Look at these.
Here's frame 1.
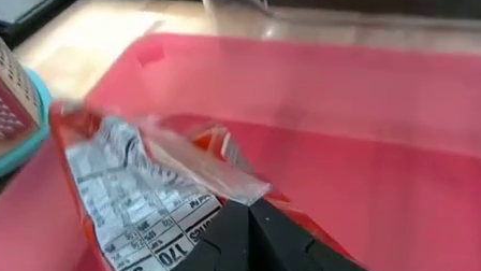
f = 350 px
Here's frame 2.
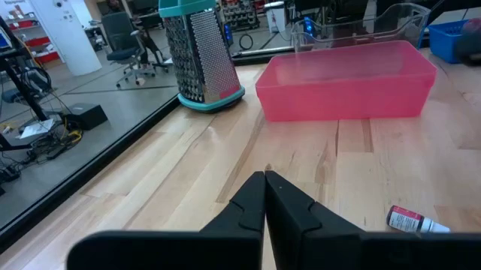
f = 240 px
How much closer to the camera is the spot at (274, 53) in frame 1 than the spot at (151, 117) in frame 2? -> 293mm
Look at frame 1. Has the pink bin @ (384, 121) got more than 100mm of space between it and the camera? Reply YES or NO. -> YES
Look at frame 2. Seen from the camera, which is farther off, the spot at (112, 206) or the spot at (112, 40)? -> the spot at (112, 40)
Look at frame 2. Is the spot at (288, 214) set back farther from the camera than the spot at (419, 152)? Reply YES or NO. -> NO
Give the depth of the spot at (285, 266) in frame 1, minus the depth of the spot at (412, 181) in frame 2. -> -189mm
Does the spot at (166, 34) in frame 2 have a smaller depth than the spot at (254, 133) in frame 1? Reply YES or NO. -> NO
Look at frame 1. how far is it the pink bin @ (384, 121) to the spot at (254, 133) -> approx. 84mm
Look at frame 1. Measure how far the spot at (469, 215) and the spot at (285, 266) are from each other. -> approx. 183mm
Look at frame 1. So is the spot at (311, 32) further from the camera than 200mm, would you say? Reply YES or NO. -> YES
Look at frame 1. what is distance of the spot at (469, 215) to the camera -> approx. 202mm
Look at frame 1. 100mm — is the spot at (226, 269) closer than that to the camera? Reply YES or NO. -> YES
